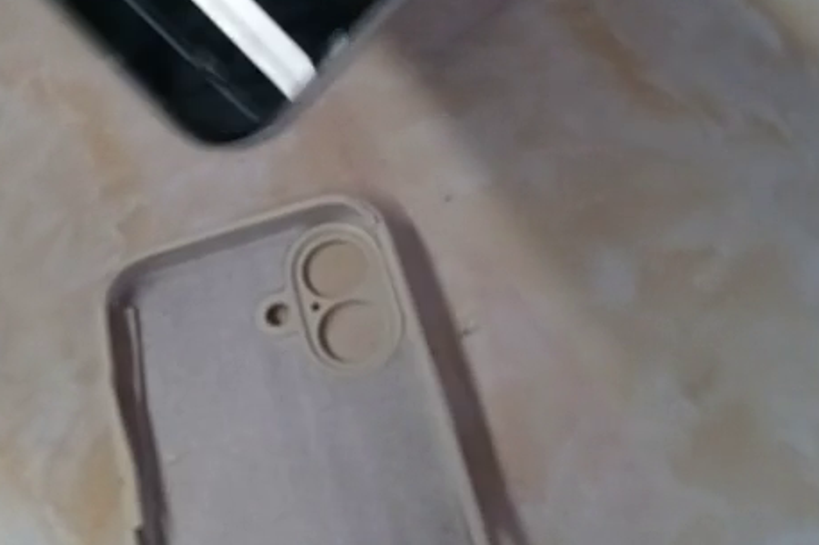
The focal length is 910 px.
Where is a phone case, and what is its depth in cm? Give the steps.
Pixel: (304, 510)
Opposite edges: (130, 502), (447, 412)
Size in pixels = √((447 - 130)² + (502 - 412)²) = 330 px
Real size ≈ 7.7 cm
Depth = focal length × real size / size in pixels = 910 × 7.7 / 330 = 21.2 cm
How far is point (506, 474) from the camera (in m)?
0.20
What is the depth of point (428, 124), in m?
0.24
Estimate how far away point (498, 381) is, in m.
0.21
